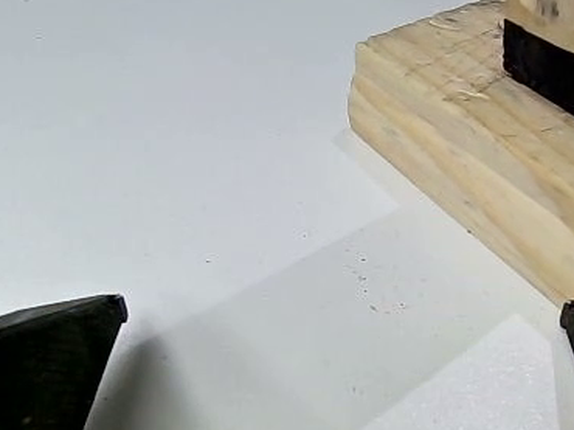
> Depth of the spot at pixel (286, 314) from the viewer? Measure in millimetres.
110 millimetres
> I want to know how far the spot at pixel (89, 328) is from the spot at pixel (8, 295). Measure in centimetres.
5.1 centimetres
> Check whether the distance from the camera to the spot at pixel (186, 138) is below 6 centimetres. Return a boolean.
false
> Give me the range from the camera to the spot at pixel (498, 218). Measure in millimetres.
111 millimetres
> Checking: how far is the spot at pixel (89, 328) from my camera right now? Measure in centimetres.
8.5 centimetres
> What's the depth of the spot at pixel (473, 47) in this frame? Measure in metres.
0.132 metres
